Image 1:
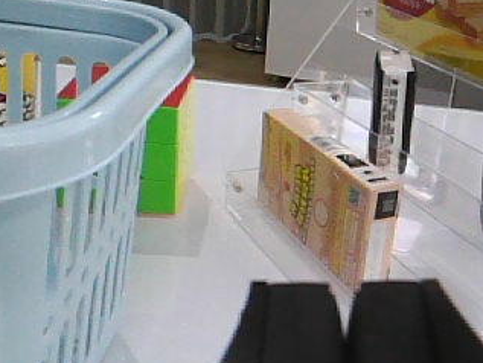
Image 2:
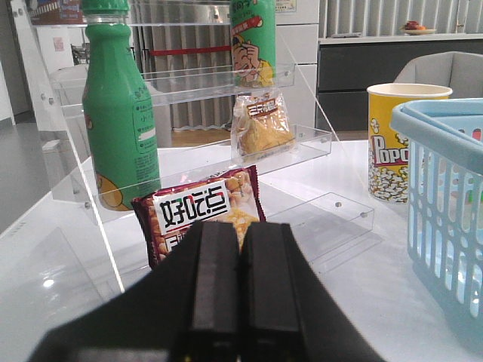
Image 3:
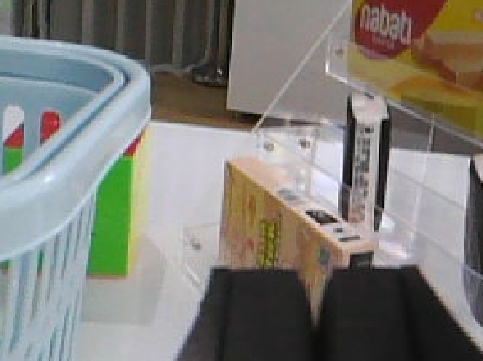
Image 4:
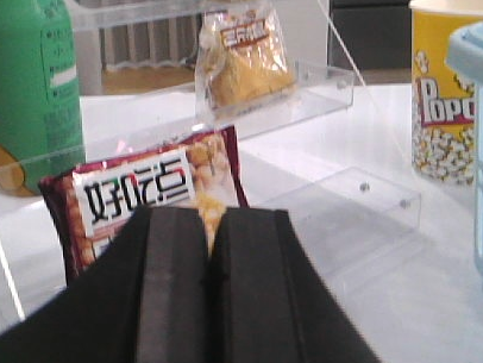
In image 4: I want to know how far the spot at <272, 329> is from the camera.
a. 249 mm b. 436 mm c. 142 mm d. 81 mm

d

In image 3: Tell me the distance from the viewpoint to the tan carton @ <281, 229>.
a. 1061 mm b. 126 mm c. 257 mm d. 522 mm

d

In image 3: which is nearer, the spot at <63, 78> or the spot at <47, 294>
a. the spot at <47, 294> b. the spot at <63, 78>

a

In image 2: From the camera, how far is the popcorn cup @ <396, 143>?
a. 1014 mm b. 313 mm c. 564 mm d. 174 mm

c

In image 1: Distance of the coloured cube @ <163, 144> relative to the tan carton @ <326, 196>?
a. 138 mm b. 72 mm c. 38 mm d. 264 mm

a

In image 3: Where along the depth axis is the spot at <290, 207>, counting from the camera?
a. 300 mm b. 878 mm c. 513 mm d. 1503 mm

c

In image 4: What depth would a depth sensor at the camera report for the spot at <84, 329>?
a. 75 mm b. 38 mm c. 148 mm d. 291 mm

a

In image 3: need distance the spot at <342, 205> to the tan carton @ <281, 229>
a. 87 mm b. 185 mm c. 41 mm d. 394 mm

c

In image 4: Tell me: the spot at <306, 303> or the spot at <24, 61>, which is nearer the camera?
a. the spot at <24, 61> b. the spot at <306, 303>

b

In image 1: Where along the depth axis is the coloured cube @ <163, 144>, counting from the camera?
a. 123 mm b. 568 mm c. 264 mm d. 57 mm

b

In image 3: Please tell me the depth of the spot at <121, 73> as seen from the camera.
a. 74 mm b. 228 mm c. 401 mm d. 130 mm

c

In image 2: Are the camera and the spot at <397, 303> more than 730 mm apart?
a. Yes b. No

b

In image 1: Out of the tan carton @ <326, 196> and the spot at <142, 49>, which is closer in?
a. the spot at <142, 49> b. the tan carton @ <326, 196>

a

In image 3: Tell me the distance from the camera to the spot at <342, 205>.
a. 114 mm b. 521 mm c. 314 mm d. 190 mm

b

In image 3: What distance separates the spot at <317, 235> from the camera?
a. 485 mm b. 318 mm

a

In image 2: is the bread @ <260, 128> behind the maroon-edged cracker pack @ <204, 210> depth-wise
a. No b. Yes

b

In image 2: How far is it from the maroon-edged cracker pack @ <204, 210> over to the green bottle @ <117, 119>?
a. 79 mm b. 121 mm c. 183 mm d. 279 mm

b

